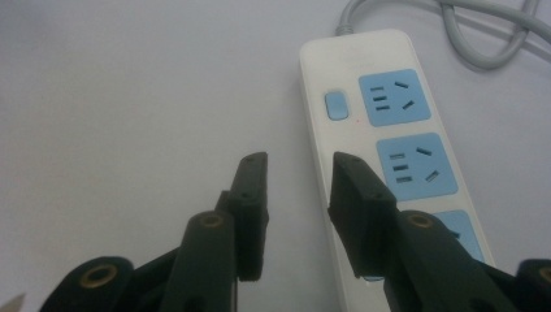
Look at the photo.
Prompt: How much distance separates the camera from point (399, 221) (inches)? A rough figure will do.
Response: 3 inches

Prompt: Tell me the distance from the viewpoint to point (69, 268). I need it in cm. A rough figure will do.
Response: 17 centimetres

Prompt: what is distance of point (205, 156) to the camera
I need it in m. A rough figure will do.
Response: 0.19 metres

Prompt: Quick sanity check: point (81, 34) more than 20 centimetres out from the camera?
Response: Yep

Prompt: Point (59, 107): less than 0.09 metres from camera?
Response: Nope

